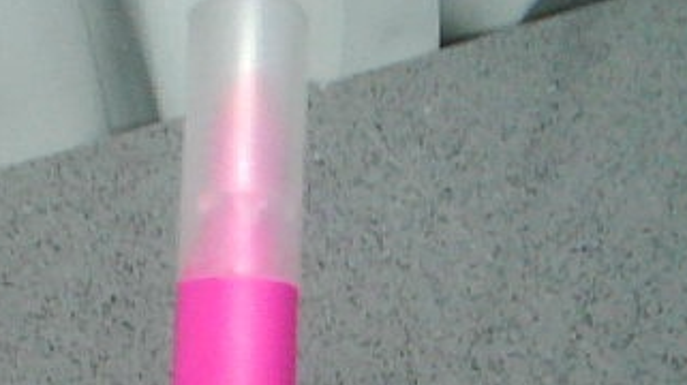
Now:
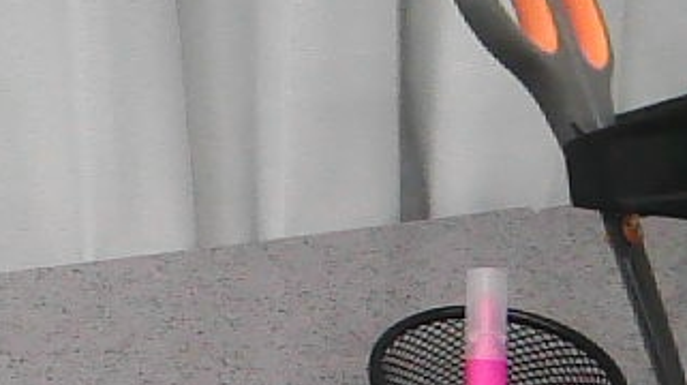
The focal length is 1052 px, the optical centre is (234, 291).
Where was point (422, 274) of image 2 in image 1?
[137, 246]
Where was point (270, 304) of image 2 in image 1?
out of view
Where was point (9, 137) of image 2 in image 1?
out of view
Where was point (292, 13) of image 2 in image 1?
out of view
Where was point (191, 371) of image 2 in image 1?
out of view
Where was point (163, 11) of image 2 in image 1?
out of view
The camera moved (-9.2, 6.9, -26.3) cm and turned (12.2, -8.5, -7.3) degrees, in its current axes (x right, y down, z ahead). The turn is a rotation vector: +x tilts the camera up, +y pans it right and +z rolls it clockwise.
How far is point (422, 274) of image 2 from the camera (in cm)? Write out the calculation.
Match in image 1: (137, 246)
Lens distortion: small
Corrected for the turn = (137, 246) rotated by (-12.2, 8.5, 7.3) degrees = (285, 469)
Shift in y = 469 − 274 = 195 px
Pixels from centre = 469 − 291 = 178 px
Depth = (focal length × move down − pixels from centre × move ahead) ÷ shift = (1052 × 6.9 − 178 × (-26.3)) ÷ 195 = (7258.8 − (-4681.4)) ÷ 195 = 11940.2 ÷ 195 = 61.2 cm
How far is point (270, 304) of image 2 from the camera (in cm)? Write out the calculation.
Match in image 1: out of view, so can't triangulate
Estimated depth ≈ 58.8 cm
